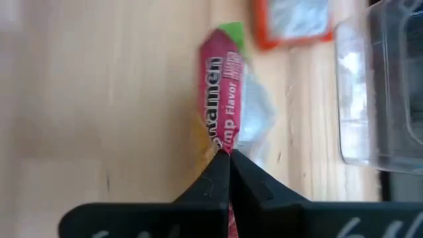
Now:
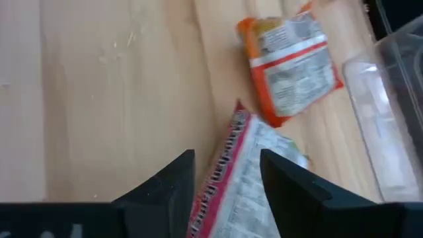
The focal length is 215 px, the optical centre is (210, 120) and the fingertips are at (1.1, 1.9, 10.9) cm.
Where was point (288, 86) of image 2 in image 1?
[286, 5]
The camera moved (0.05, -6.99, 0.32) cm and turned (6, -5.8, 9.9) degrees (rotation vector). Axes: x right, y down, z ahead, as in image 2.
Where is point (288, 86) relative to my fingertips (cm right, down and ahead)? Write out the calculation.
Same point in image 1: (286, 5)
Lens distortion: small
With the camera's turn undone = (286, 5) rotated by (-6, 5.8, -9.9) degrees = (288, 16)
Disparity in y = 16 − 86 = -70 px
Pixels from centre = 16 − 120 = -104 px
Depth = (focal length × move down − pixels from centre × move ahead) ÷ disparity = (215 × (-6.99) − (-104) × 0.32) ÷ (-70) = (-1502.85 − (-33.28)) ÷ (-70) = -1469.57 ÷ (-70) = 21.0 cm
Right of the camera = (x − centre x) × depth ÷ focal length = (288 − 210) × 21.0 ÷ 215 = 7.6 cm
Down from the camera = (y − centre y) × depth ÷ focal length = (86 − 120) × 21.0 ÷ 215 = -3.3 cm
From the fingertips = (right, down, depth) − fingertips = (7.6, -3.3, 21.0) − (1.1, 1.9, 10.9) = (6.5, -5.2, 10.1) cm
If I closed now, would that point be between the fingertips? no
